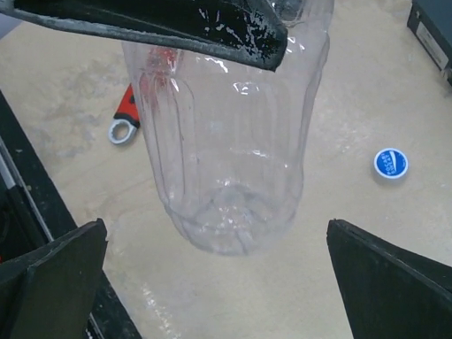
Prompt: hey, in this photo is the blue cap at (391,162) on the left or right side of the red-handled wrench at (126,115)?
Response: right

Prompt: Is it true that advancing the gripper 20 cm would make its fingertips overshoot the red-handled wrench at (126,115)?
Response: no

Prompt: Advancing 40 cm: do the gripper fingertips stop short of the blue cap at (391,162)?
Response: no

